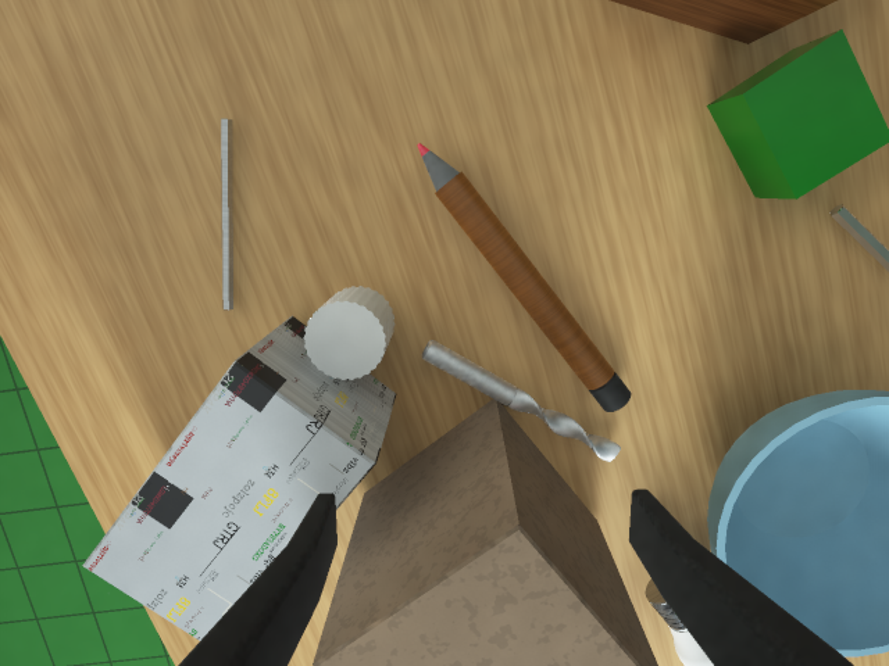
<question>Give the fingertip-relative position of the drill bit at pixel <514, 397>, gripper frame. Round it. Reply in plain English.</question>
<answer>2cm to the right, 0cm up and 9cm forward.</answer>
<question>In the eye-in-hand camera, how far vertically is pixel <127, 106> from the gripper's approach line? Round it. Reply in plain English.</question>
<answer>Target offset 11cm up.</answer>
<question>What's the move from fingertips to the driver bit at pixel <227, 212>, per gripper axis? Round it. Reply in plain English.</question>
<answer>I'd say 9cm to the left, 7cm up and 9cm forward.</answer>
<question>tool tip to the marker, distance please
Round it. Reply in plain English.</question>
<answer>10cm away.</answer>
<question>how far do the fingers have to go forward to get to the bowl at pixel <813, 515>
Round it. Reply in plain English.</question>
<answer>Around 9cm forward.</answer>
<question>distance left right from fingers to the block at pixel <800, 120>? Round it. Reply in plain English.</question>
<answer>That's 10cm to the right.</answer>
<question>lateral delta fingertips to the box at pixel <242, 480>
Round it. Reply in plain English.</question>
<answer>Should be 7cm to the left.</answer>
